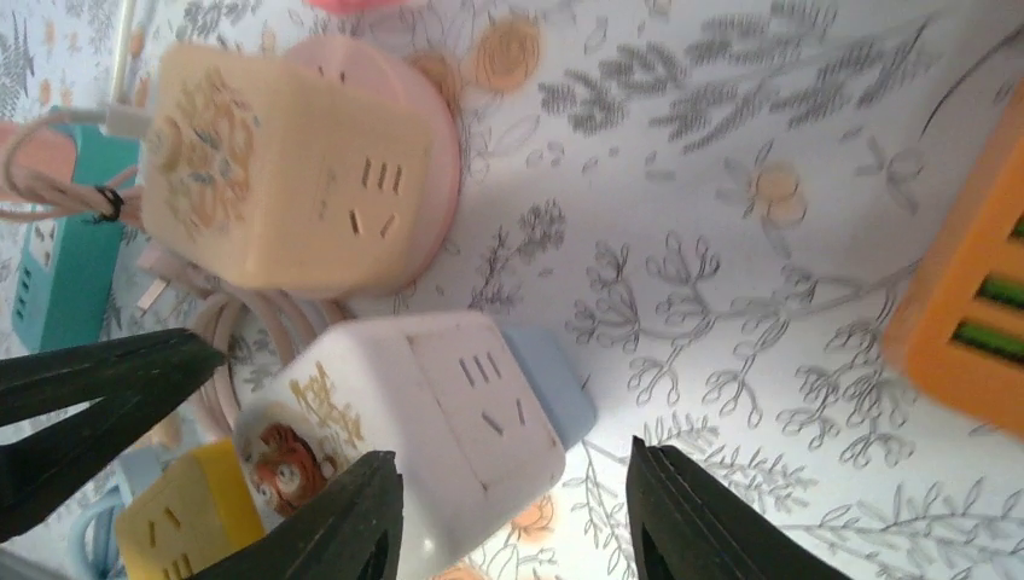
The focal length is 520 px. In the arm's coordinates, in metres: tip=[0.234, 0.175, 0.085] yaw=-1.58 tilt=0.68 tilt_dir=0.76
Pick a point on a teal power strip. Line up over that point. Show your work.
Teal power strip: at (69, 250)
Going straight down, the gripper lands at: (651, 406)
Error right in the image ≈ -0.351 m
Error up in the image ≈ 0.070 m
Image right, in the arm's axes = (cos(yaw), sin(yaw)) = (cos(-1.58), sin(-1.58)) = (-0.009, -1.000)
Image up, in the arm's axes = (-sin(yaw), cos(yaw)) = (1.000, -0.009)
Move = error right × image right + error up × image up = -0.351 × (-0.009, -1.000) + 0.070 × (1.000, -0.009) = (0.073, 0.350) m
New position = tip + move = (0.234, 0.175) + (0.073, 0.350) = (0.307, 0.525) m
Length of the move = √(0.073² + 0.350²) = 0.358 m
Lined up before the move (within 0.02 m)? 0.358 ≥ 0.02, so no
